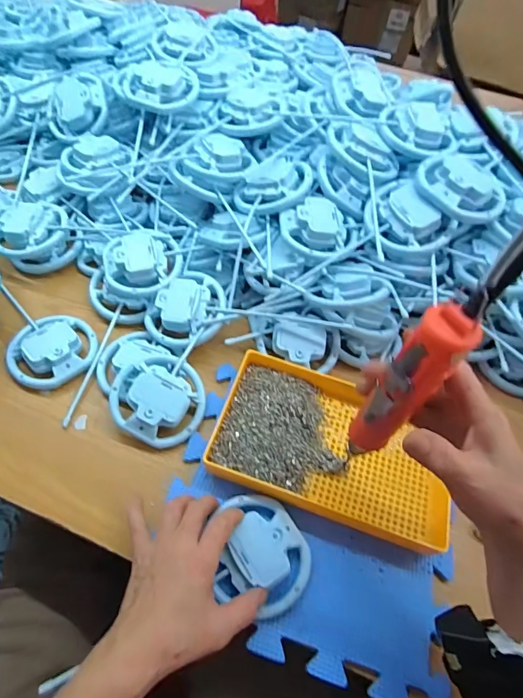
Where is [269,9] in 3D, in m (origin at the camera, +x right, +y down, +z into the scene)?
(0.039, -1.828, 2.353)

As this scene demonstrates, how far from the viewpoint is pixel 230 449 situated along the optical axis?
44.5cm

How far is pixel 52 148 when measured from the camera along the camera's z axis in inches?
26.84

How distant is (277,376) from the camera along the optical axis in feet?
1.67

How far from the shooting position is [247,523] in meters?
0.41

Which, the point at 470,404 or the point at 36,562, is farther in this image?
the point at 36,562

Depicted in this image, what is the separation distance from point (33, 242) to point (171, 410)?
31.3cm

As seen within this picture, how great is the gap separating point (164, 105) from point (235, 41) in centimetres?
32.4

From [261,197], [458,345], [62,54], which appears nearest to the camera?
[458,345]

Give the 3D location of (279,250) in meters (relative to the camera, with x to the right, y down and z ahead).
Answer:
(0.022, -0.125, 0.553)

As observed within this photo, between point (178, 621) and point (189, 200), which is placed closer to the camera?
point (178, 621)

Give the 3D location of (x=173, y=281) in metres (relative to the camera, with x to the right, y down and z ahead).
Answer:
(-0.112, -0.085, 0.536)

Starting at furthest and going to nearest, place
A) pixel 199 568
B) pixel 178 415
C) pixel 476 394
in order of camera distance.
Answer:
1. pixel 178 415
2. pixel 199 568
3. pixel 476 394

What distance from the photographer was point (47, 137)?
0.68m

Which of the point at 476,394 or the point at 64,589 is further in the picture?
the point at 64,589

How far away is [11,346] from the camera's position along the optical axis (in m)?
0.50

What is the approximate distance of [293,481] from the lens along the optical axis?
444 millimetres

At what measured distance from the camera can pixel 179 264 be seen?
559mm

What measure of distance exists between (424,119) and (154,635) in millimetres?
638

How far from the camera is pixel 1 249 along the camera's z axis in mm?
564

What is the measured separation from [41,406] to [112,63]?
0.61 m

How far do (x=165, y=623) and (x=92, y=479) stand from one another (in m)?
0.18

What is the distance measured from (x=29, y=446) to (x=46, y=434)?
0.02m
